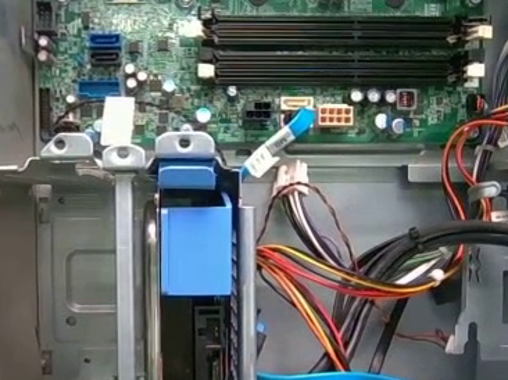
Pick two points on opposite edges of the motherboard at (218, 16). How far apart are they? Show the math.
Actual size: about 24.6 cm
Edge pixels: (35, 16), (479, 16)
Apparent size = 479 - 35 = 444 px
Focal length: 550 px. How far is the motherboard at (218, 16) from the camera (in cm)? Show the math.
Distance from the camera = focal length * actual size / apparent size = 550 * 24.6 / 444 = 30.5 cm
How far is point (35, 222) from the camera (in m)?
0.319
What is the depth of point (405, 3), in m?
0.305
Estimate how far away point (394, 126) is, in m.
0.300
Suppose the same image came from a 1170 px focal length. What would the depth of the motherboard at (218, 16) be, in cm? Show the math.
Distance from the camera = focal length * actual size / apparent size = 1170 * 24.6 / 444 = 64.8 cm
